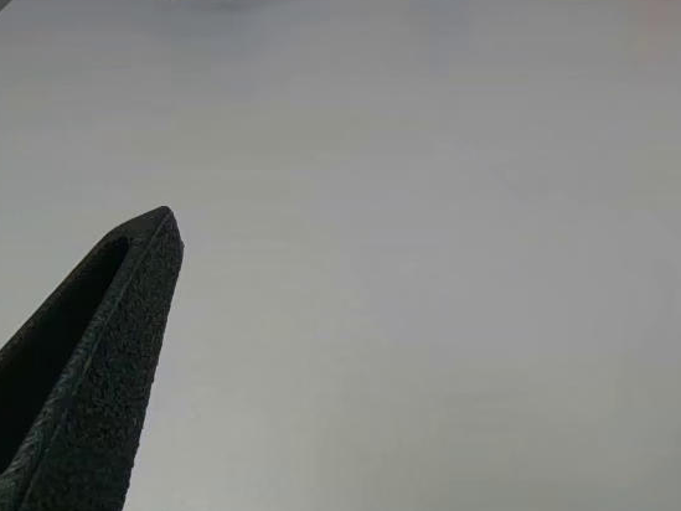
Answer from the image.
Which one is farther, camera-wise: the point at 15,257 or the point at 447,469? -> The point at 15,257 is deeper.
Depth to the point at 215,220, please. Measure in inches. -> Around 13.7 inches.
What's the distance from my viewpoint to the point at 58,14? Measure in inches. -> 20.2 inches from the camera.
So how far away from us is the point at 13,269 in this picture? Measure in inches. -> About 13.1 inches from the camera.
